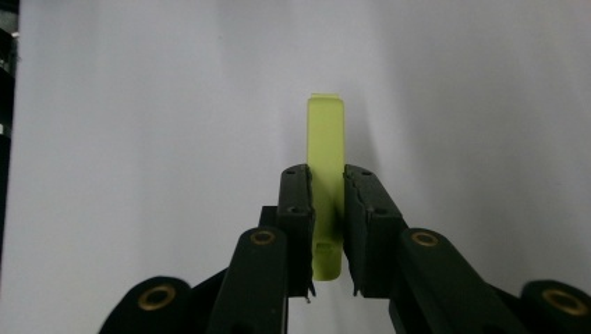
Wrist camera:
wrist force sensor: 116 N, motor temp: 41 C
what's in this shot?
A black two-fingered gripper with a slim yellow-green piece between its fingers, against a plain pale grey surface.
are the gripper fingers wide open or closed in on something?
They're closed in on a slim yellow-green piece.
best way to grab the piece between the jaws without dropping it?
Grip its long sides, gently.
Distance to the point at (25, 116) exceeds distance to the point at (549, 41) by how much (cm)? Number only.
3.8
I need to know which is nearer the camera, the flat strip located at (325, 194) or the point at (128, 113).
flat strip located at (325, 194)
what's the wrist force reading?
The wrist force sensor reads 116 N.
